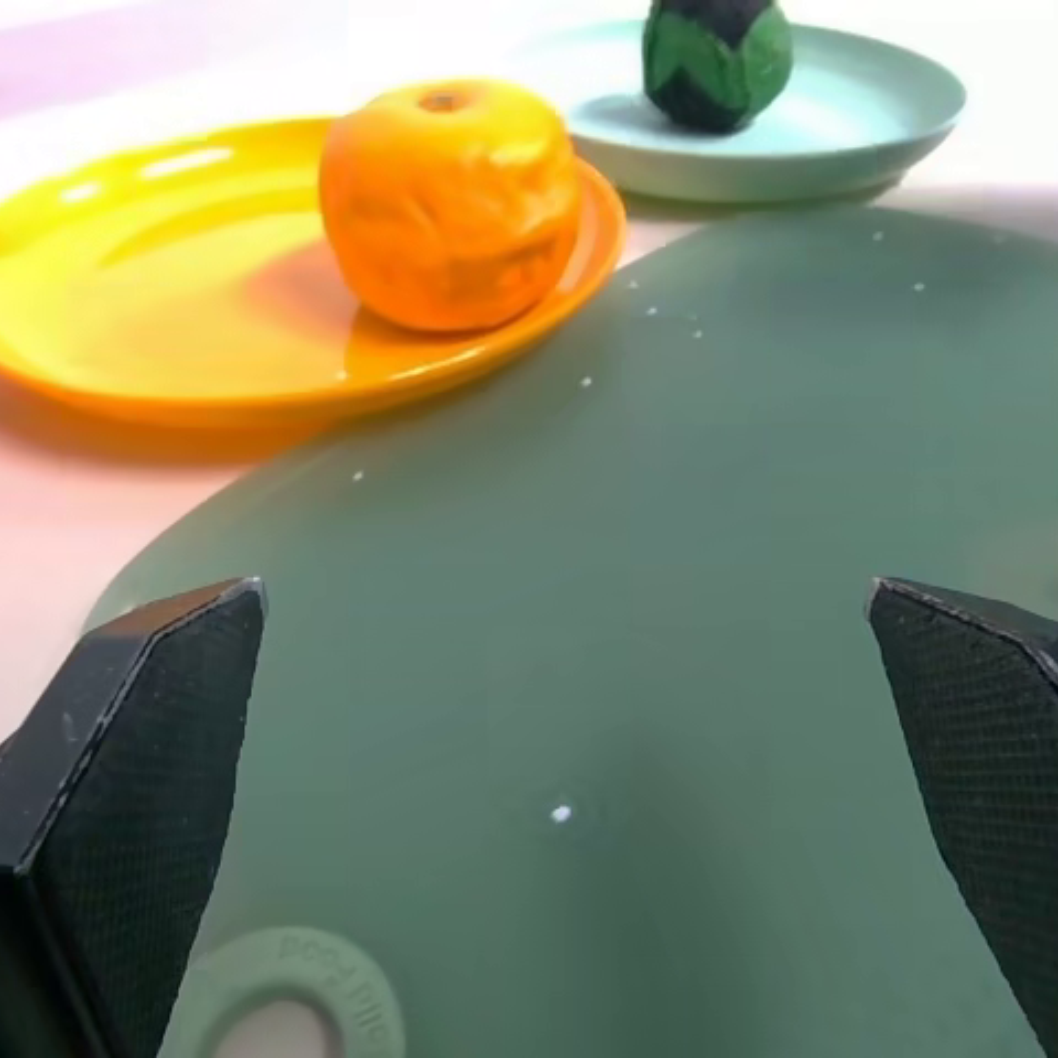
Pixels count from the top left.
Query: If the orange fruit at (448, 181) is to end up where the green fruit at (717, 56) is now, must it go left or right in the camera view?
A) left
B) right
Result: B
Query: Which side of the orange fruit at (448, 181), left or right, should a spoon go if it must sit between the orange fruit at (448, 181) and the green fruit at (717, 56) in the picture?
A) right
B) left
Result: A
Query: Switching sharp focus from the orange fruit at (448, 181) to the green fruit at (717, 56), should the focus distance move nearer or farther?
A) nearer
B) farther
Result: B
